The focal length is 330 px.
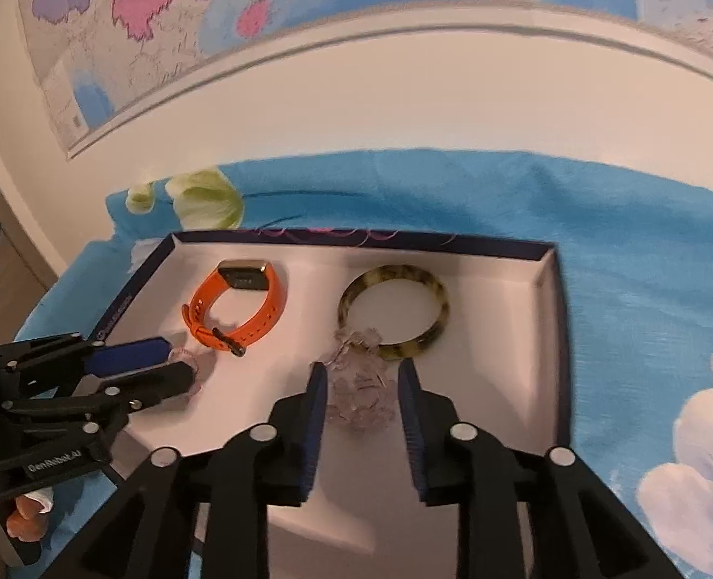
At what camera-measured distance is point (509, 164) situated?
0.201m

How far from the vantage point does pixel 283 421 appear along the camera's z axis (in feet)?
0.275

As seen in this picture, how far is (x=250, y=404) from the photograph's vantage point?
163 mm

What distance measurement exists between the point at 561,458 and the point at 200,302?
0.220 m

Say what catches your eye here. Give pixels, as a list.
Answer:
- bead bracelet (361, 396)

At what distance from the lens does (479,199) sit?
0.704 feet

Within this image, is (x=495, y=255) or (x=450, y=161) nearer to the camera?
(x=495, y=255)

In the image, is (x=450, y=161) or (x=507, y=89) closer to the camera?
(x=507, y=89)

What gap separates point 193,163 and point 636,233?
0.425 meters

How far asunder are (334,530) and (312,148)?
27.0cm

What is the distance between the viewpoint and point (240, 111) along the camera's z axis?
10.06 inches

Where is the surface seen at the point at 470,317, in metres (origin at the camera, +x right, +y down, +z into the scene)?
(0.061, 0.015, 0.169)

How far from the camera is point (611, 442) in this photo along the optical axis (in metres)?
0.104

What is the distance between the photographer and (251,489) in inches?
2.22

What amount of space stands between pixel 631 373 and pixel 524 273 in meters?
0.084

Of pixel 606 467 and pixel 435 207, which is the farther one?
pixel 435 207

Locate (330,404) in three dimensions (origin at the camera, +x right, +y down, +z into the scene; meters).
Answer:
(-0.013, 0.055, 0.151)

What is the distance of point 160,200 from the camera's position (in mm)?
352
